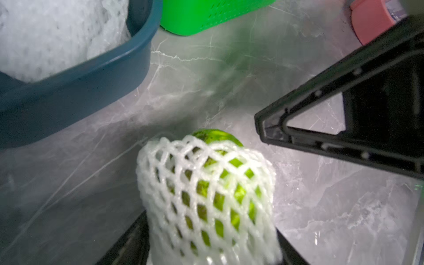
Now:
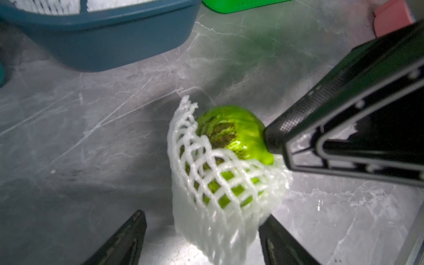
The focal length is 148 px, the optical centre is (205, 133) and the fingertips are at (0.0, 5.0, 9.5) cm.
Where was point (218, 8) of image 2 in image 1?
[180, 31]
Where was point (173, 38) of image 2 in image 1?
[129, 80]
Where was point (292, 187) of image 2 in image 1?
[285, 226]
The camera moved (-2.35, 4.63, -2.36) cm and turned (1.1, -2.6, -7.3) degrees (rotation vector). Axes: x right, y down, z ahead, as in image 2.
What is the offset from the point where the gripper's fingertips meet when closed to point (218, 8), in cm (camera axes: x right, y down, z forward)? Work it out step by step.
Match in image 1: (180, 31)
Lens distortion: small, but non-square pixels can throw off triangulation
Depth ~ 18.9 cm
Right of the camera ~ 1.7 cm
Down from the camera ~ -14.9 cm
From the fingertips = (right, down, depth) - fingertips = (1.7, -14.9, 18.9) - (0.0, 5.0, 9.5) = (1.7, -19.9, 9.4) cm
Is that point where the fingertips would close? no
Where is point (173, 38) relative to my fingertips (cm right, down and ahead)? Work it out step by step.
Match in image 1: (129, 80)
Lens distortion: small
Without the rotation = (129, 80) rotated by (-1.1, 2.6, 7.3) degrees = (145, 76)
Disparity in y = 76 - 38 = 38 px
Pixels from centre = 76 - 133 = -57 px
Depth = (focal length * move down - pixels from centre * move ahead) / disparity = (148 * 4.63 - (-57) * (-2.36)) / 38 = (685.24 - 134.52) / 38 = 550.72 / 38 = 14.5 cm
Right of the camera ~ -3.1 cm
Down from the camera ~ -8.8 cm
From the fingertips = (right, down, depth) - fingertips = (-3.1, -8.8, 14.5) - (0.0, 5.0, 9.5) = (-3.1, -13.8, 5.0) cm
Is that point where the fingertips would close? no
